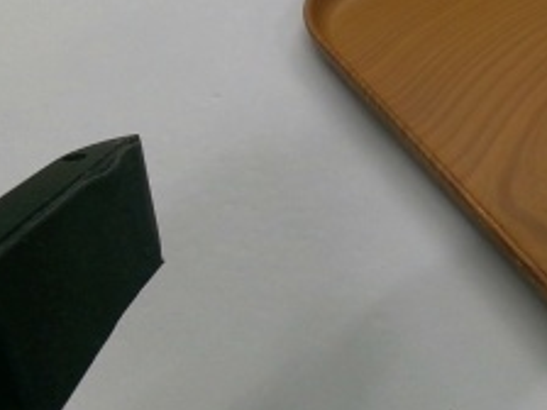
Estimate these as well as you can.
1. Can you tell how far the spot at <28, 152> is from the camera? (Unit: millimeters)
205 millimeters
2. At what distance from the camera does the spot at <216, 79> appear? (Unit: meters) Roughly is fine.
0.21 meters
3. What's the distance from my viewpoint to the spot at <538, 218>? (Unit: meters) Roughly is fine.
0.16 meters
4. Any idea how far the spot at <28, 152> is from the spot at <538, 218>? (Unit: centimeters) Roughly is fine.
18 centimeters
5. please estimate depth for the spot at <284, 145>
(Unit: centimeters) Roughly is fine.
19 centimeters
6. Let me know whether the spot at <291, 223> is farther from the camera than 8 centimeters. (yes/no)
Yes
